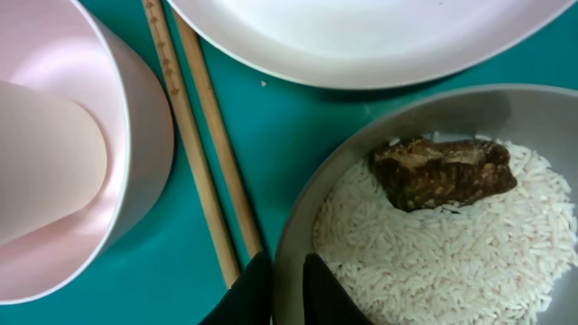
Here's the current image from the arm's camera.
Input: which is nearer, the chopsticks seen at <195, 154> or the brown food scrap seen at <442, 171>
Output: The brown food scrap.
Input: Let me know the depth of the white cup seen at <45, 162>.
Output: 11.0cm.
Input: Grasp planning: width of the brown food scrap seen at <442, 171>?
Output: 2.1cm.
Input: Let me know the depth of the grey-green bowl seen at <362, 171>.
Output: 11.2cm.
